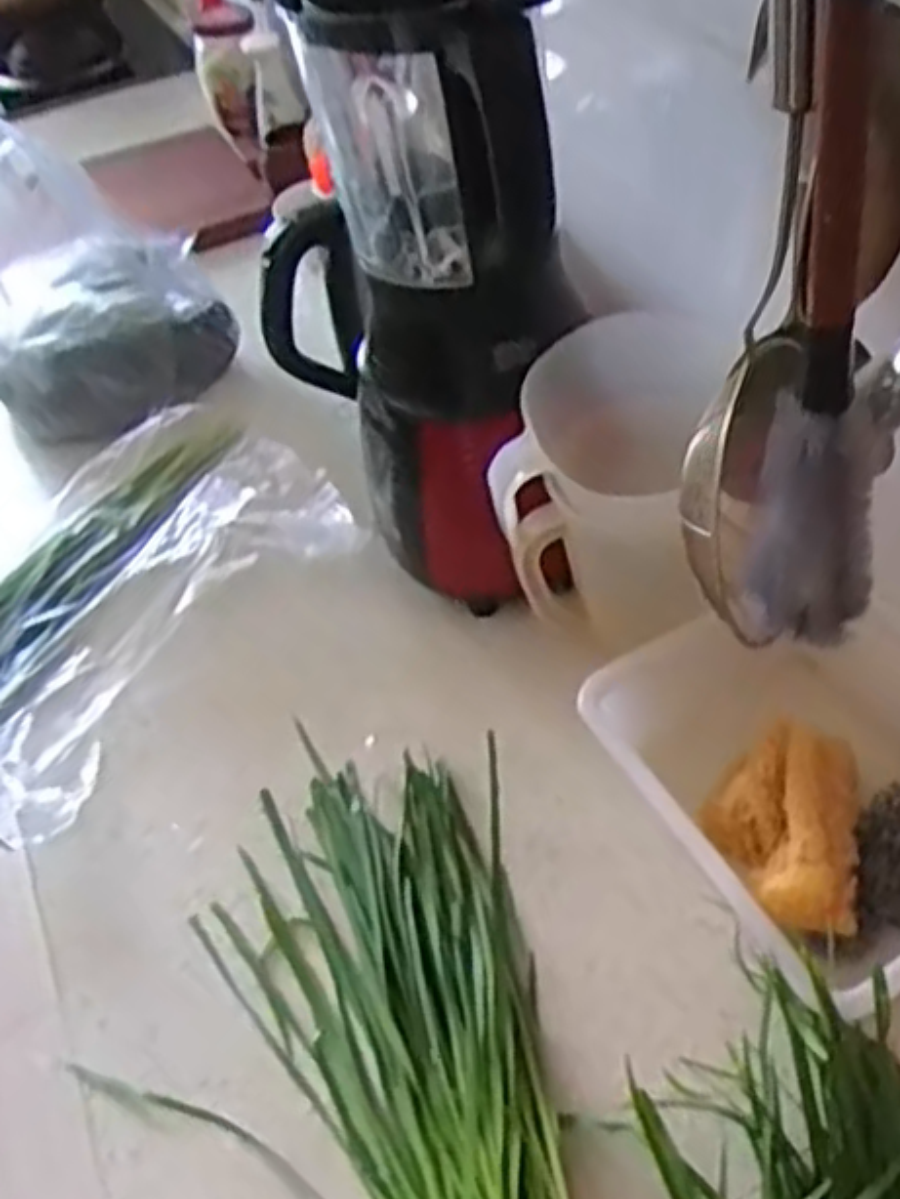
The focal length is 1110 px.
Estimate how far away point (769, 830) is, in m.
0.626
